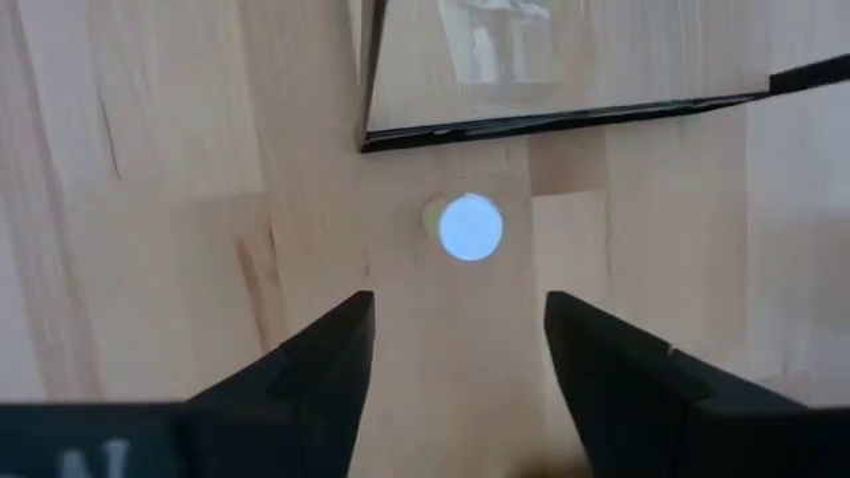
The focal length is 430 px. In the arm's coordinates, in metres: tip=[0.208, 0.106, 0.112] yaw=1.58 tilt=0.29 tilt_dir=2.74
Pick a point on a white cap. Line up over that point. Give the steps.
White cap: at (470, 226)
Where the gripper would land: (415, 250)
Offset right in the picture ≈ 0.016 m
Offset up in the picture ≈ 0.017 m
Picture right, in the arm's axes = (cos(yaw), sin(yaw)) = (cos(1.58), sin(1.58)) = (-0.009, 1.000)
Picture up, in the arm's axes = (-sin(yaw), cos(yaw)) = (-1.000, -0.009)
Move = offset right · picture right + offset up · picture up = 0.016 · (-0.009, 1.000) + 0.017 · (-1.000, -0.009) = (-0.017, 0.016) m
New position = tip + move = (0.208, 0.106) + (-0.017, 0.016) = (0.191, 0.122) m
Length of the move = √((-0.017)² + 0.016²) = 0.023 m
Lined up already (within 0.02 m)? 0.023 ≥ 0.02, so no
